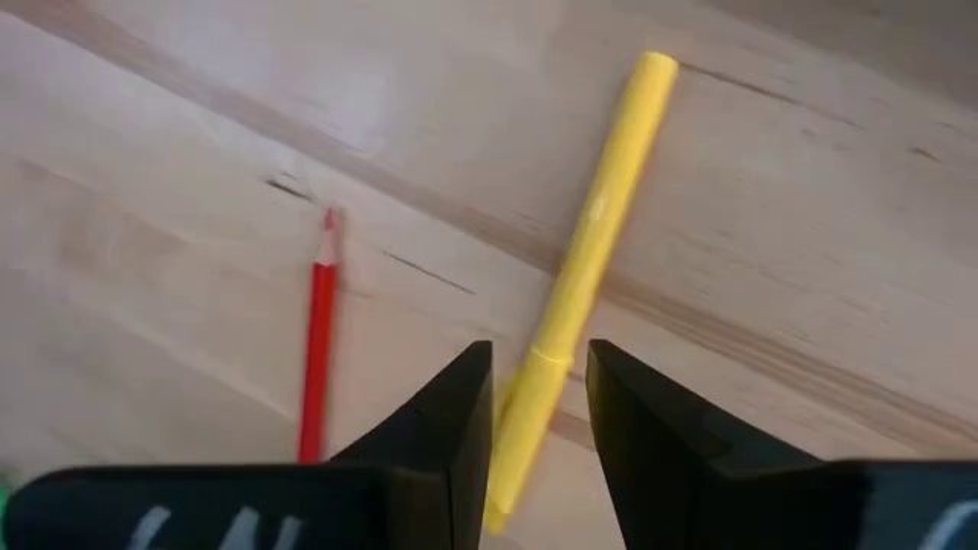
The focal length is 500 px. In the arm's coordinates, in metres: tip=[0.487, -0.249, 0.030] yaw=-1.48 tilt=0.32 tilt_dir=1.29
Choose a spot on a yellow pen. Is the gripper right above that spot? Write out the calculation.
Yellow pen: pixel (535, 388)
Spot straight below the gripper: (563, 325)
Error right in the image ≈ -0.008 m
Error up in the image ≈ -0.019 m
Image right, in the arm's axes = (cos(yaw), sin(yaw)) = (cos(-1.48), sin(-1.48)) = (0.091, -0.996)
Image up, in the arm's axes = (-sin(yaw), cos(yaw)) = (0.996, 0.091)
Move = error right · image right + error up · image up = -0.008 · (0.091, -0.996) + (-0.019) · (0.996, 0.091) = (-0.020, 0.006) m
Target = tip + move = (0.487, -0.249) + (-0.020, 0.006) = (0.467, -0.243) m
Length of the move = √((-0.020)² + 0.006²) = 0.021 m
Lined up (within 0.02 m)? 0.021 ≥ 0.02, so no
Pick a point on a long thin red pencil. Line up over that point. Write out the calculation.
Long thin red pencil: pixel (324, 268)
Spot straight below the gripper: (563, 325)
Error right in the image ≈ -0.070 m
Error up in the image ≈ 0.011 m
Image right, in the arm's axes = (cos(yaw), sin(yaw)) = (cos(-1.48), sin(-1.48)) = (0.091, -0.996)
Image up, in the arm's axes = (-sin(yaw), cos(yaw)) = (0.996, 0.091)
Move = error right · image right + error up · image up = -0.070 · (0.091, -0.996) + 0.011 · (0.996, 0.091) = (0.005, 0.071) m
Target = tip + move = (0.487, -0.249) + (0.005, 0.071) = (0.492, -0.178) m
Length of the move = √(0.005² + 0.071²) = 0.071 m
Lined up before moving (within 0.02 m)? 0.071 ≥ 0.02, so no
